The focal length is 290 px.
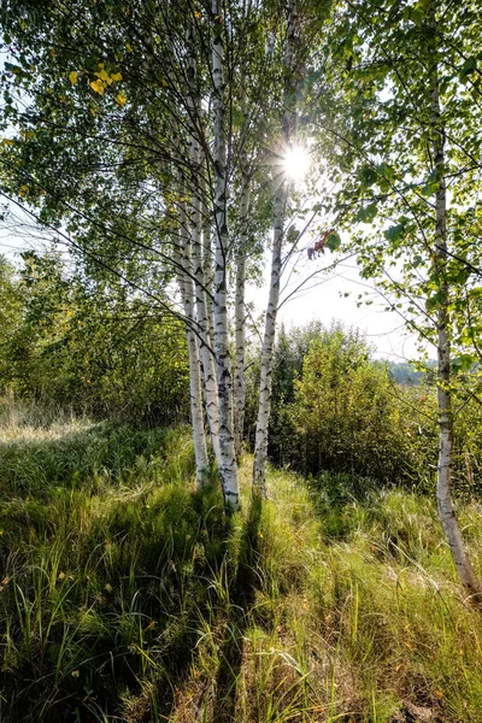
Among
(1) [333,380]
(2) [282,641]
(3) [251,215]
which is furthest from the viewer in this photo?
(1) [333,380]

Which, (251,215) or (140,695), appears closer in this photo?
(140,695)

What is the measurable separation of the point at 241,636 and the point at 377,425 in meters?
5.76

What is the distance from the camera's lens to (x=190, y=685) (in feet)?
5.74

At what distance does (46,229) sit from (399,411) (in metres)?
6.71

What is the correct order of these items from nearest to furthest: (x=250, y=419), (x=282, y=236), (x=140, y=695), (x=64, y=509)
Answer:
(x=140, y=695) < (x=64, y=509) < (x=282, y=236) < (x=250, y=419)

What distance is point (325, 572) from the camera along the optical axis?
2496 millimetres

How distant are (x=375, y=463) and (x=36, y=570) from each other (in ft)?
21.3

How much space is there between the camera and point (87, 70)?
2.29m

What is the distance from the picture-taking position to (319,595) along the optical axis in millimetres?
2293

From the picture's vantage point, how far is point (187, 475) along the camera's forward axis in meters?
4.56

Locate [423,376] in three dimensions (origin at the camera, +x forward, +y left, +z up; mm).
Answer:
(2906, -1821, -150)

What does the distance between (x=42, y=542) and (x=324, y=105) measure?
4507 millimetres

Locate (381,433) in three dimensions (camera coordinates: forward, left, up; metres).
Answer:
(6.66, -3.21, -1.64)

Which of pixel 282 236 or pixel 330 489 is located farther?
pixel 330 489

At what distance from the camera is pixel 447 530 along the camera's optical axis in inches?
91.7

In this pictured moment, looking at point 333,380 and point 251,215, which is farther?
point 333,380

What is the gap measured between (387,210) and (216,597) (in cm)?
392

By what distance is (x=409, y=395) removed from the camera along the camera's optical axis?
4016 millimetres

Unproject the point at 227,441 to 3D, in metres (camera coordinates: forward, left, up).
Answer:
(3.14, 0.15, -0.86)

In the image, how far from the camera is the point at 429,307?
4.69 ft

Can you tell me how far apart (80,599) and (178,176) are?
4.59m

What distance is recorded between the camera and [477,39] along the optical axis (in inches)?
84.2
